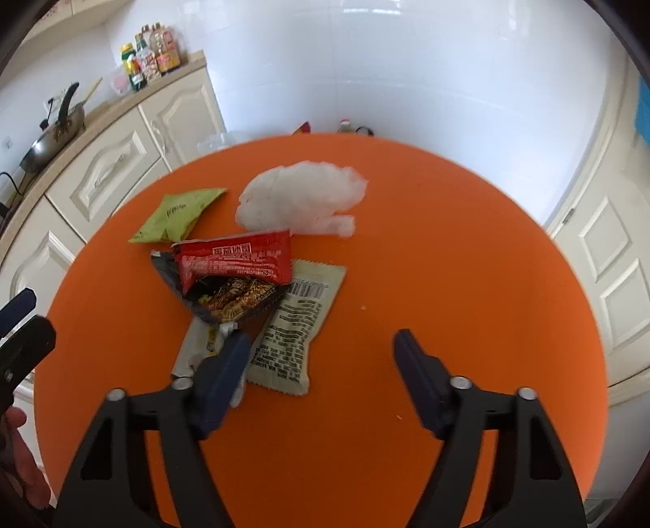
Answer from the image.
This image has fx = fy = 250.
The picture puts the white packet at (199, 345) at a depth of 12.5 centimetres.
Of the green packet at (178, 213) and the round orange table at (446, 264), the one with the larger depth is the green packet.
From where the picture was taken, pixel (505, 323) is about 11.7 centimetres away.
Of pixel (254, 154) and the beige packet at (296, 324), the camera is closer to the beige packet at (296, 324).
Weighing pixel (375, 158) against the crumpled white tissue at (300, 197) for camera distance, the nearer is the crumpled white tissue at (300, 197).
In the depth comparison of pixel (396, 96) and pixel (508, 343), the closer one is pixel (508, 343).
